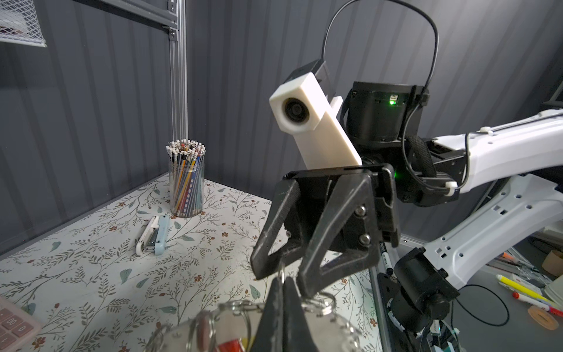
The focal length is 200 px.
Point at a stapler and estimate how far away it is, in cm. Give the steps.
Position in the image: (151, 241)
Endpoints: (142, 233), (166, 238)
Size in pixels = sqrt((166 - 142)**2 + (238 - 233)**2) = 25 px
True size ~ 5.3 cm
Depth = focal length * true size / size in pixels = 200 * 5.3 / 25 = 42.4 cm
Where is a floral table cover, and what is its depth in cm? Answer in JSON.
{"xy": [100, 295], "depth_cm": 34.3}
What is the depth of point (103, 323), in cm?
31.1
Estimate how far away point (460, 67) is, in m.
0.482
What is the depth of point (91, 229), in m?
0.450
